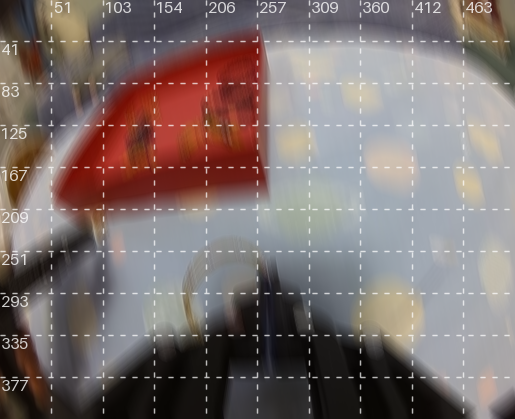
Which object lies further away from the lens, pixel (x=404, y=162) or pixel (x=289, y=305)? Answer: pixel (x=404, y=162)
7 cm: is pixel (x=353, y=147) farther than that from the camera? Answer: yes
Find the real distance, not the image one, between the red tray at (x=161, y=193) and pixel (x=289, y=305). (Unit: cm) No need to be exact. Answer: approx. 13 cm
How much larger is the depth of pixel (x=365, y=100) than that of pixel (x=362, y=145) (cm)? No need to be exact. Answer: approx. 3 cm
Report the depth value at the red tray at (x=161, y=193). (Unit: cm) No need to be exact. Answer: approx. 16 cm
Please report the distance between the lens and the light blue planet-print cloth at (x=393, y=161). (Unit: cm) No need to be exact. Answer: approx. 15 cm
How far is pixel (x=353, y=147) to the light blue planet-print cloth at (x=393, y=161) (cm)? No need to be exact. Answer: approx. 3 cm
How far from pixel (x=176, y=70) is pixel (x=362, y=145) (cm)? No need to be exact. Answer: approx. 30 cm
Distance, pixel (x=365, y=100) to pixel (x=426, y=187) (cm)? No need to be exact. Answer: approx. 12 cm
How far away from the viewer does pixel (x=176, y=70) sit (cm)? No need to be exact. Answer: approx. 28 cm
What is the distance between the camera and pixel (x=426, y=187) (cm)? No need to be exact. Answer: approx. 13 cm
